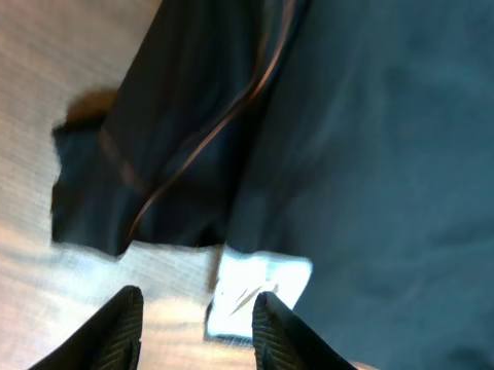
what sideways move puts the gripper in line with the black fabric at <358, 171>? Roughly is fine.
I'd say 0.05 meters right.
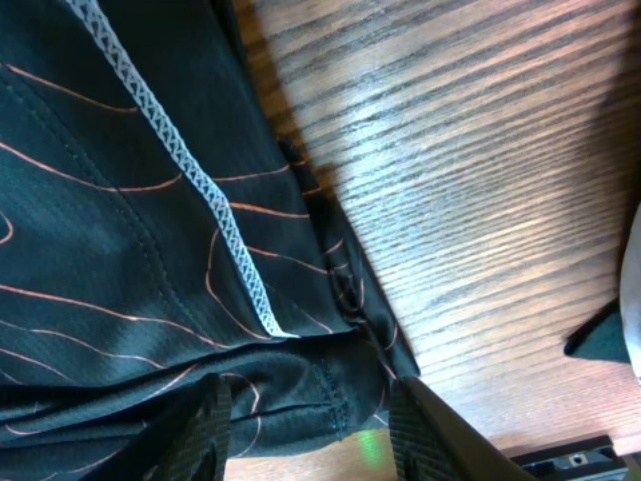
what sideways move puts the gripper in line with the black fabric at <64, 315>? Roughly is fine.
I'd say 0.06 meters left.
